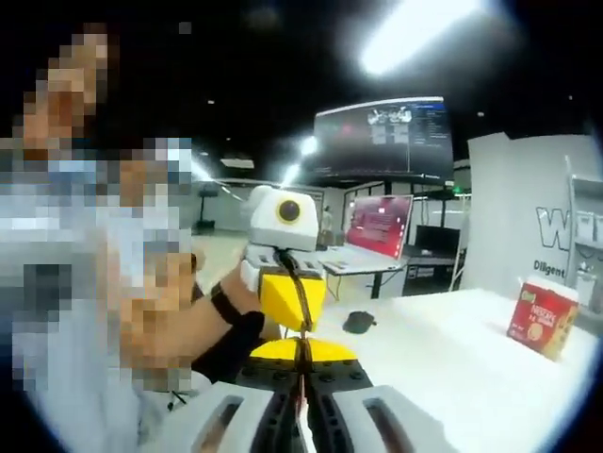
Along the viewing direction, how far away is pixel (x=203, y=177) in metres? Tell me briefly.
Maybe 4.05m.
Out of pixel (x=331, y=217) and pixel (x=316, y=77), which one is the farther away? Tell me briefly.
That would be pixel (x=331, y=217).
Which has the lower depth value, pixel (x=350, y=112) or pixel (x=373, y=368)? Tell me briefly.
The nearer one is pixel (x=373, y=368).
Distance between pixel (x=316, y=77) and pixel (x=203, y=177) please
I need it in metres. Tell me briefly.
About 3.43m.
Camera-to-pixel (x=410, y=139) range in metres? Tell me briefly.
Close to 0.56m.
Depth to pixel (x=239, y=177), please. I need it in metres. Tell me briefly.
It's 4.23m away.
